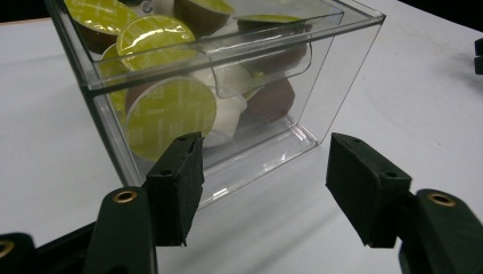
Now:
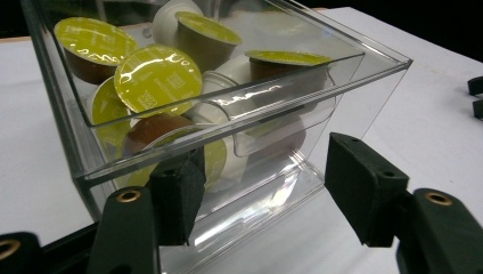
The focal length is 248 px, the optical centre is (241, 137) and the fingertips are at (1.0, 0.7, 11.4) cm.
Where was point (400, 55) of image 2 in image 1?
[374, 11]
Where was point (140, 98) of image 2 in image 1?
[141, 63]
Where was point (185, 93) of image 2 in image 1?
[180, 56]
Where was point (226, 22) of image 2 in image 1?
out of view
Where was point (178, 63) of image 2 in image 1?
[173, 29]
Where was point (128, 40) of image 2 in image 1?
[129, 13]
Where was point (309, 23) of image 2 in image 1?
out of view
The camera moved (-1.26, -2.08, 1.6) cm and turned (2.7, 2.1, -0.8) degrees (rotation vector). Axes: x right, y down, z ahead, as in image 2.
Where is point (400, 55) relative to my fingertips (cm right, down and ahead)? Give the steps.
In image 1: (374, 11)
Lens distortion: small
Corrected for the turn = (374, 11) rotated by (-2.7, -2.1, 0.8) degrees = (361, 29)
Parallax in x = 361 - 400 = -39 px
Pixels from centre = 361 - 241 = 120 px
Depth = (focal length * move right - pixels from centre * move ahead) / parallax = (248 * (-1.26) - 120 * 1.6) / (-39) = (-312.48 - 192) / (-39) = -504.48 / (-39) = 12.9 cm
Right of the camera = (x - centre x) * depth / focal length = (400 - 241) * 12.9 / 248 = 8.3 cm
Down from the camera = (y - centre y) * depth / focal length = (55 - 137) * 12.9 / 248 = -4.3 cm
From the fingertips = (right, down, depth) - fingertips = (8.3, -4.3, 12.9) - (1.0, 0.7, 11.4) = (7.3, -5.0, 1.5) cm
Between the fingers? no
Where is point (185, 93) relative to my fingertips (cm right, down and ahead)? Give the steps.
In image 1: (180, 56)
Lens distortion: small
Corrected for the turn = (180, 56) rotated by (-2.7, -2.1, 0.8) degrees = (172, 67)
Parallax in y = 67 - 93 = -26 px
Pixels from centre = 67 - 137 = -70 px
Depth = (focal length * move down - pixels from centre * move ahead) / parallax = (248 * (-2.08) - (-70) * 1.6) / (-26) = (-515.84 - (-112)) / (-26) = -403.84 / (-26) = 15.5 cm
Right of the camera = (x - centre x) * depth / focal length = (185 - 241) * 15.5 / 248 = -3.5 cm
Down from the camera = (y - centre y) * depth / focal length = (93 - 137) * 15.5 / 248 = -2.8 cm
From the fingertips = (right, down, depth) - fingertips = (-3.5, -2.8, 15.5) - (1.0, 0.7, 11.4) = (-4.5, -3.5, 4.1) cm
Between the fingers? no
